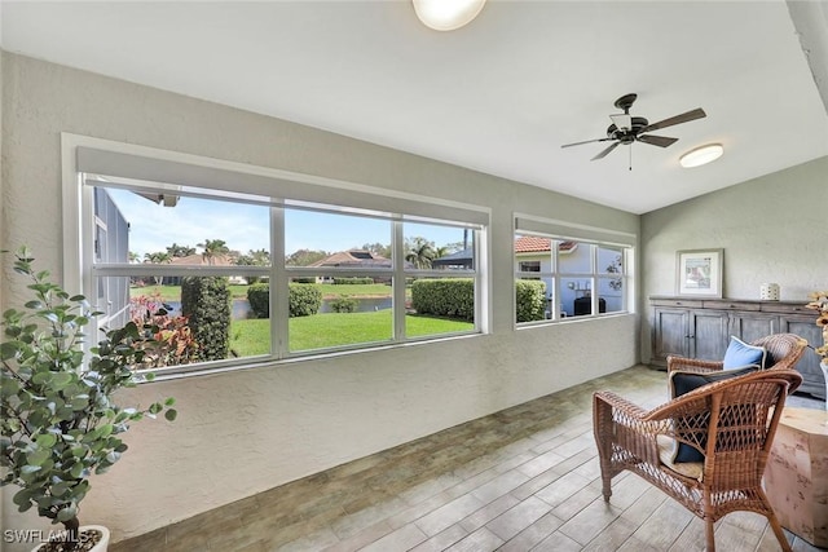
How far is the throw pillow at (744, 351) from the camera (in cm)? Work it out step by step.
Edge pixels: (724, 355), (766, 354)
Real span ~ 25.5 cm
Span in pixels = sqrt((766 - 724)**2 + (355 - 354)**2) = 42 px
Focal length ~ 350 px
Depth = focal length * real span / span in pixels = 350 * 25.5 / 42 = 212.5 cm
